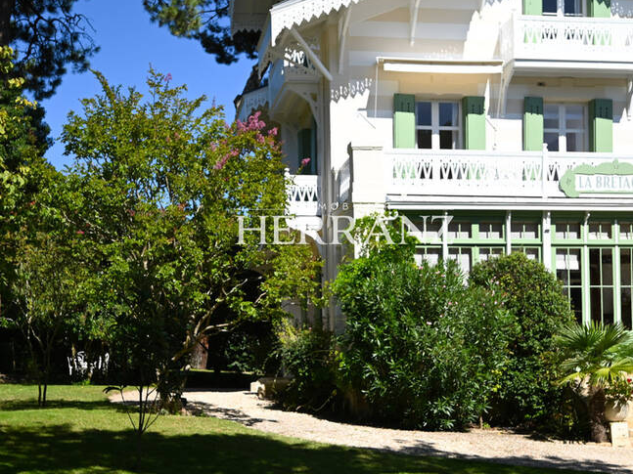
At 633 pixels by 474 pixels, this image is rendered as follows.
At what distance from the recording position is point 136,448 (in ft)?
45.4

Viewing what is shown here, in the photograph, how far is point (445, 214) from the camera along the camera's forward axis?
19.1m

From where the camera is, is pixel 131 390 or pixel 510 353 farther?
pixel 131 390

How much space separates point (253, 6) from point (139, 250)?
1317 centimetres

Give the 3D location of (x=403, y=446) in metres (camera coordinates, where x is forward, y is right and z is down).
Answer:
(14.78, 1.34, 3.22)

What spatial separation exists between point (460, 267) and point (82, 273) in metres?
7.18

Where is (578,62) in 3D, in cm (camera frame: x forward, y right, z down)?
(2056, 567, -379)

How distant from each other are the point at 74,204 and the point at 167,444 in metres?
4.43

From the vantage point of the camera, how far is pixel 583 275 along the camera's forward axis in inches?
762

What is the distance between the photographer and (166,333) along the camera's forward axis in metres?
13.5

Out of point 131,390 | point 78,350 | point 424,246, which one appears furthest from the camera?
point 78,350

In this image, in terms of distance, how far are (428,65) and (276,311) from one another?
693 centimetres

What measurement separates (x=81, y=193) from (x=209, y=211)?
7.65 ft

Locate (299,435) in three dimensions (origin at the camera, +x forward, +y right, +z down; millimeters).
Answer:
(15678, -268, 3229)

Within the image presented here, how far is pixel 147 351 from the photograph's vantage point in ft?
44.5

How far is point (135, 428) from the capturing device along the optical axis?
15.6 m

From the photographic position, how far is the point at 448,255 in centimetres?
1927

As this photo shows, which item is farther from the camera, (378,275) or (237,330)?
(237,330)

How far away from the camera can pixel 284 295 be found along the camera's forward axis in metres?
17.2

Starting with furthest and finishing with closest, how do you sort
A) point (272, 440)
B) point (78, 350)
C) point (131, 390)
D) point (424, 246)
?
point (78, 350) > point (131, 390) > point (424, 246) > point (272, 440)

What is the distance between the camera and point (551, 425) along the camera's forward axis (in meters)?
16.6

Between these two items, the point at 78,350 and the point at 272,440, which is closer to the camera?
the point at 272,440

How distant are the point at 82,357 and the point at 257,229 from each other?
13085mm
